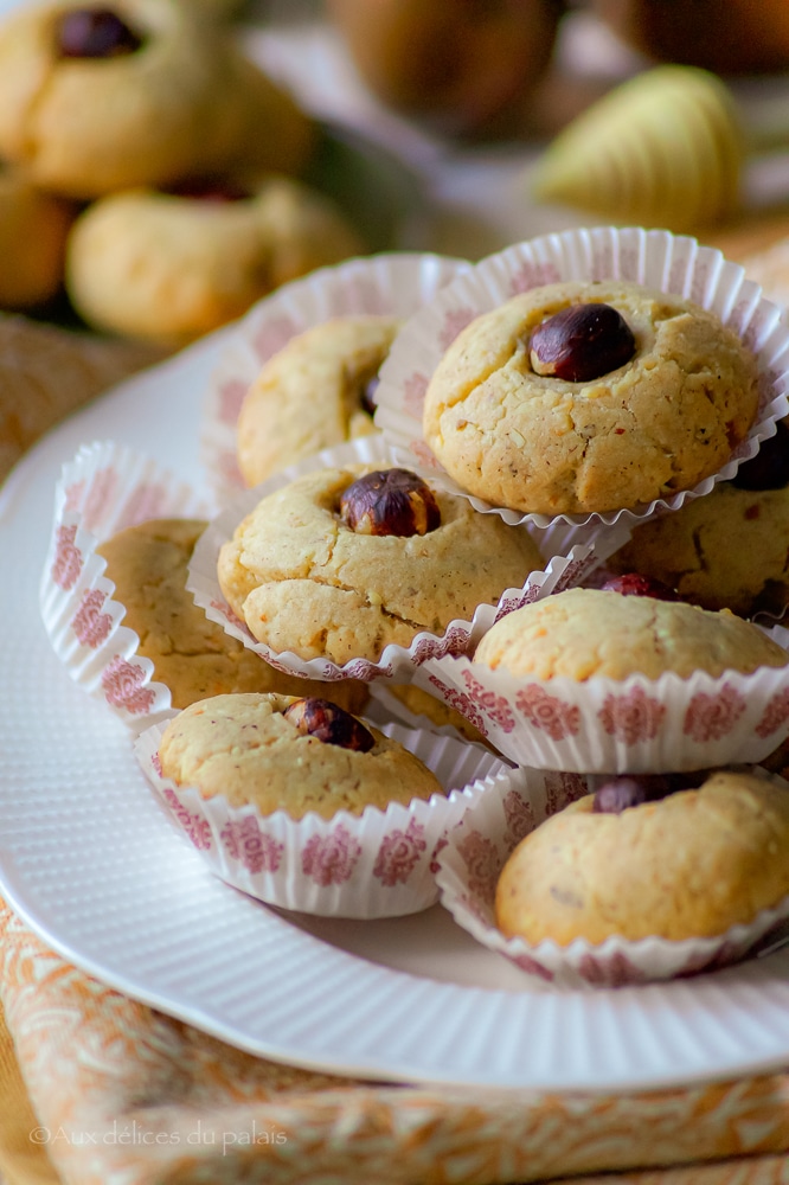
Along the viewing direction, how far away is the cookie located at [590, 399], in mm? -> 265 millimetres
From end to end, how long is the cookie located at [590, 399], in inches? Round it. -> 2 inches
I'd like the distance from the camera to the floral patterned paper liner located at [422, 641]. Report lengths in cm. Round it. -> 26 centimetres
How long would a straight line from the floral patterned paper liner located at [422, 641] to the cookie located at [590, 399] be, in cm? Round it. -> 4 centimetres
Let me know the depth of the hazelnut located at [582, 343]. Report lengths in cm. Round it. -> 27 centimetres
